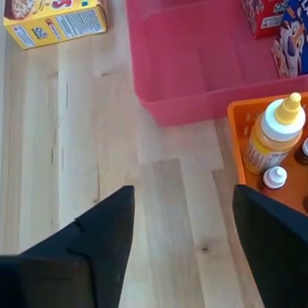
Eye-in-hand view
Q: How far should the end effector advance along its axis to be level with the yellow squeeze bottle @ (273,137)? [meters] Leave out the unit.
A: 0.092
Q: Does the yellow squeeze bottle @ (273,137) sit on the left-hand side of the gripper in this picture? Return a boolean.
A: false
